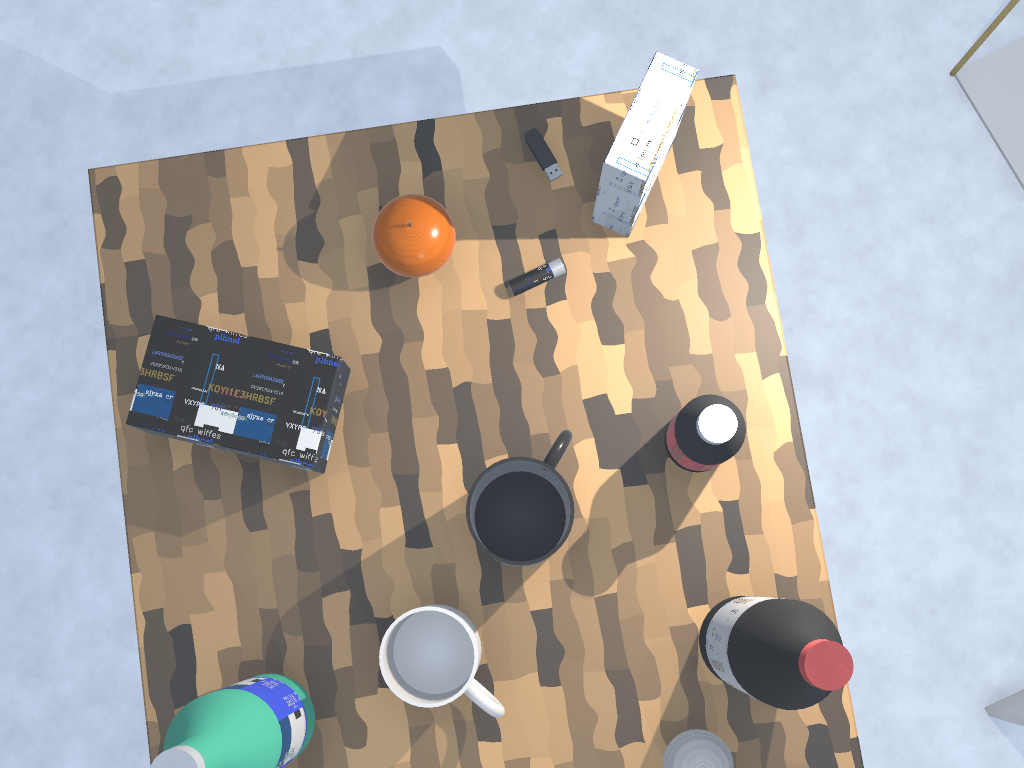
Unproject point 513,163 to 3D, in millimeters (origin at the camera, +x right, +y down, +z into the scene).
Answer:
(1, -197, 1146)

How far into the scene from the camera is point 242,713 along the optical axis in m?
0.881

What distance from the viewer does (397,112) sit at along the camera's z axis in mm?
2134

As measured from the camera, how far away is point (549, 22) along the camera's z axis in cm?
215.6

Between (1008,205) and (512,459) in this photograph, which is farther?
(1008,205)

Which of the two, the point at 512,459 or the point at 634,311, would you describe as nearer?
the point at 512,459

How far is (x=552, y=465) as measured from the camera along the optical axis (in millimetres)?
1014

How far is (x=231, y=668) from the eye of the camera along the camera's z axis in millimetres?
1081

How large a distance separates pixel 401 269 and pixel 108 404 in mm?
1132

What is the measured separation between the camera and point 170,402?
1048mm

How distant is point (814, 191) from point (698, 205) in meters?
1.037

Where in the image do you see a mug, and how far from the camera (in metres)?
(434, 659), 1.077 metres

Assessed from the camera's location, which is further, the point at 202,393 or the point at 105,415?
the point at 105,415

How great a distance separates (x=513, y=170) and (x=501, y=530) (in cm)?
31.9

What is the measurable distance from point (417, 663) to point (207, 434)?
0.259 m

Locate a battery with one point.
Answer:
(537,277)

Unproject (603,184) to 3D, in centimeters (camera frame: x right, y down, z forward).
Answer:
(7.3, -15.9, 102.5)

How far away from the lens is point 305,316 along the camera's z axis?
1126mm

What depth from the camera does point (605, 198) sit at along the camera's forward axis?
41.63 inches
